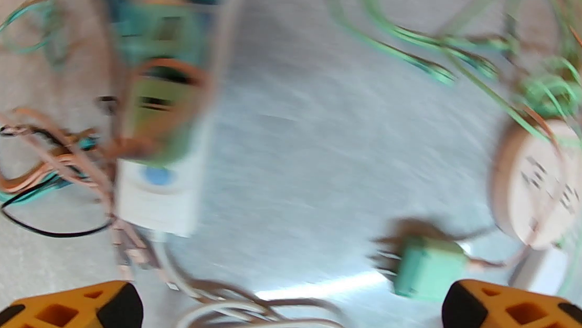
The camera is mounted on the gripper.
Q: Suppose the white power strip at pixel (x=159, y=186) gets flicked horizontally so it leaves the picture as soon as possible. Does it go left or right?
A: left
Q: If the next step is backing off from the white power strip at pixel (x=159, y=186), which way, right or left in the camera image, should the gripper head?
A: right
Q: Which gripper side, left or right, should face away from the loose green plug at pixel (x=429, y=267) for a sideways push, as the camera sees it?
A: left
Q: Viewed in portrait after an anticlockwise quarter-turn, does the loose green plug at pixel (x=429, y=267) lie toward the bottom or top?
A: top
